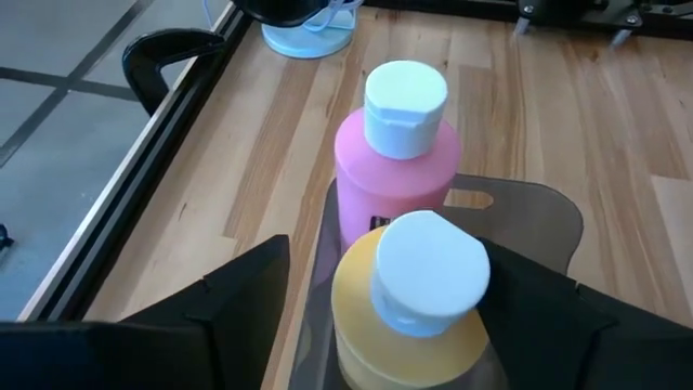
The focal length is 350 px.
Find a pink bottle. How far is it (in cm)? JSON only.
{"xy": [397, 141], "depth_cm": 11.8}
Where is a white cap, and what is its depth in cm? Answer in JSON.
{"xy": [431, 272], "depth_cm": 8.1}
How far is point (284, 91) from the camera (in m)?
0.356
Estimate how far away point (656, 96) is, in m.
0.349
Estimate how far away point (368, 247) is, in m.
0.109
